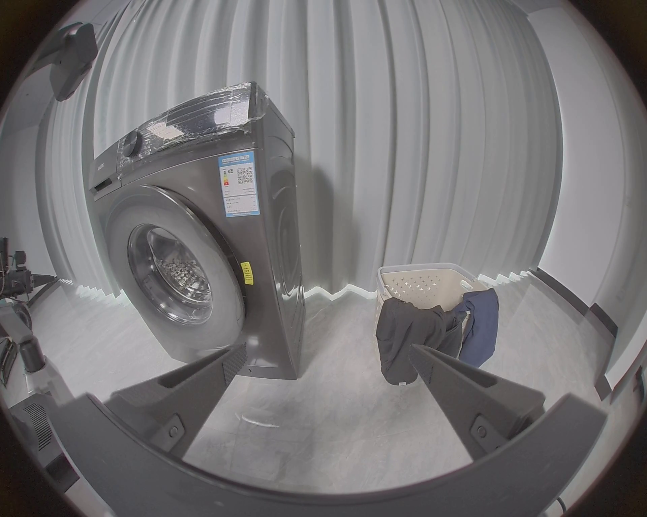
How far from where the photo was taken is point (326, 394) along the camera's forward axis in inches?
20.52

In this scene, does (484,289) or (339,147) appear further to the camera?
(339,147)

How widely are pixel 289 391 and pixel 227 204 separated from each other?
2.054 feet

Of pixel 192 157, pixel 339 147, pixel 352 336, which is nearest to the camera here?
pixel 192 157

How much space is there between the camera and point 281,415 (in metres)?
0.449

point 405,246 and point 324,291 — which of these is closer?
point 405,246

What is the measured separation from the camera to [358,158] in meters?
0.763

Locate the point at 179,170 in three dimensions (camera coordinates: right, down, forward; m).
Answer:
(-0.271, -0.165, 0.250)

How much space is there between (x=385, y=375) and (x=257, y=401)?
44.4 cm

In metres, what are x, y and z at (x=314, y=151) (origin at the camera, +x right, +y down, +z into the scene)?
(-0.041, -0.491, 0.730)

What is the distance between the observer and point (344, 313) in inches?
35.31

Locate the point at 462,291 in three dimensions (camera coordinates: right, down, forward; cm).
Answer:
(55.0, 13.3, 57.8)

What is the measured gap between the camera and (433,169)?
0.761 m

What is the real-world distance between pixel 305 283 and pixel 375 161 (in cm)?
72.7

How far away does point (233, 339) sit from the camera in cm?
38.3

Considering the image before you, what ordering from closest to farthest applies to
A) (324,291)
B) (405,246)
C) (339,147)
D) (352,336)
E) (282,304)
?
1. (282,304)
2. (339,147)
3. (352,336)
4. (405,246)
5. (324,291)

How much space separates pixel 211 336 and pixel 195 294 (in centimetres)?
14.8

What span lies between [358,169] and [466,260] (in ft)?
3.174

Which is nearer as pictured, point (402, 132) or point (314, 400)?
point (314, 400)

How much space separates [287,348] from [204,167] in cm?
48.5

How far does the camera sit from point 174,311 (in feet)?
1.394

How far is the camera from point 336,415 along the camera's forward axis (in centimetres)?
45.1

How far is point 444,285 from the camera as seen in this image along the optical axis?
65.9 centimetres
